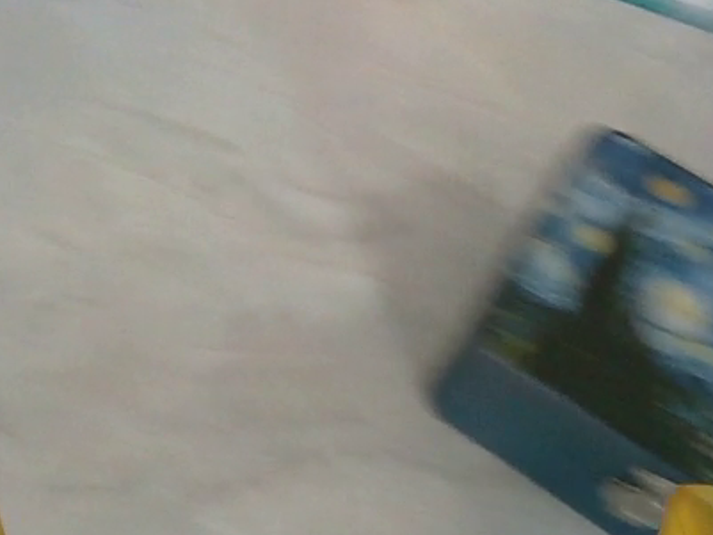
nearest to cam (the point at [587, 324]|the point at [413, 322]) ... The point at [587, 324]
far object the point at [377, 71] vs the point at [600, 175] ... The point at [377, 71]
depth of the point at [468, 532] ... 0.280 m
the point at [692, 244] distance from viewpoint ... 0.277 m
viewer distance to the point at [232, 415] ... 0.287 m
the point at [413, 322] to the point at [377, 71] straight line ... 0.159 m
